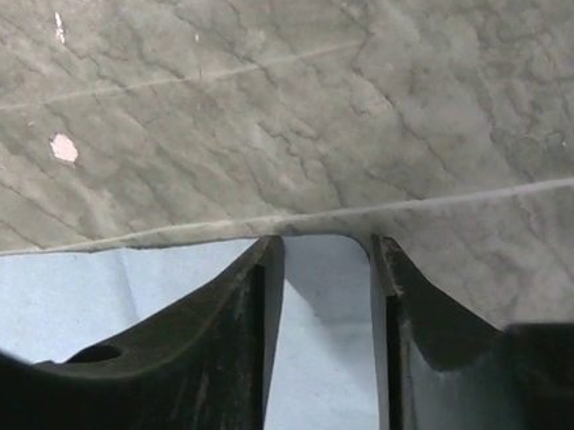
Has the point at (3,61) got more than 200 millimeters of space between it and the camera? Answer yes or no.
No.
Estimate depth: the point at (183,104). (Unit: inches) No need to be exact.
Roughly 5 inches from the viewpoint.
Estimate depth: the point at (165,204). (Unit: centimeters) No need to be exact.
It's about 15 centimeters away.
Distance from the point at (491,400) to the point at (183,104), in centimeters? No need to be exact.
About 11 centimeters.
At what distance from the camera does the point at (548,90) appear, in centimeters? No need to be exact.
About 13 centimeters.
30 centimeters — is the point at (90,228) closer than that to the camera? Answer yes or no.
Yes.
